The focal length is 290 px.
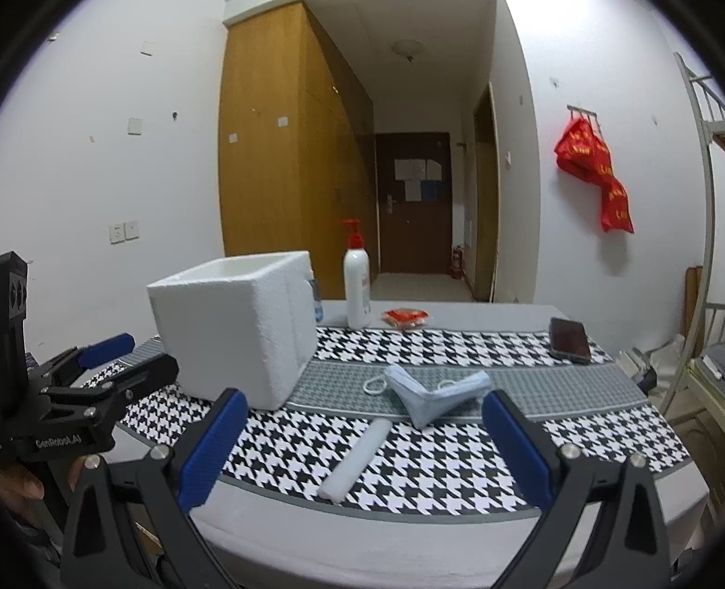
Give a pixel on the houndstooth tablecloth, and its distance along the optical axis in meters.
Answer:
[456, 346], 0.441 meters

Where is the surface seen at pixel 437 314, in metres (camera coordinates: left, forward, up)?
(-0.156, 0.578, -0.041)

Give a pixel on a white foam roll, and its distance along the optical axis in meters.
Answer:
(357, 459), 0.228 meters

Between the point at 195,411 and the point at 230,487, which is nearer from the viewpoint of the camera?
the point at 230,487

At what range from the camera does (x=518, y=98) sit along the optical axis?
3.848 feet

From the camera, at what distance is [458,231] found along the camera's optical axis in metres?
3.76

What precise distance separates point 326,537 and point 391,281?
3.63m

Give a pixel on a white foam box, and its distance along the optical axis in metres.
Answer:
[234,328], 0.275 metres

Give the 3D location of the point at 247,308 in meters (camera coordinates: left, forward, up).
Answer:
(0.114, 0.266, -0.013)

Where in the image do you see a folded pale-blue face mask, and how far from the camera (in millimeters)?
(428, 397), 260 millimeters

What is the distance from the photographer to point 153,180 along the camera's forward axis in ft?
3.46

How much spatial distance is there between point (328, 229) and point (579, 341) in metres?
1.82

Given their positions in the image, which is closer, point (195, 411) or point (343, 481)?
point (343, 481)

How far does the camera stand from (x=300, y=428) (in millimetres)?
282

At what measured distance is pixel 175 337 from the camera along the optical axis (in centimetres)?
29.3

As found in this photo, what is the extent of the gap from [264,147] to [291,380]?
1.57 m

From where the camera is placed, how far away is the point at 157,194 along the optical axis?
110.6cm

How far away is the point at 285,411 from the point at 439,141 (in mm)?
4027

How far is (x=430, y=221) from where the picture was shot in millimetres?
3816

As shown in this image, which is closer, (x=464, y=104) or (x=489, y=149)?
(x=489, y=149)

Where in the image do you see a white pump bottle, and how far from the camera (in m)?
[357, 291], 0.506 m

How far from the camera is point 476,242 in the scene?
2761 mm
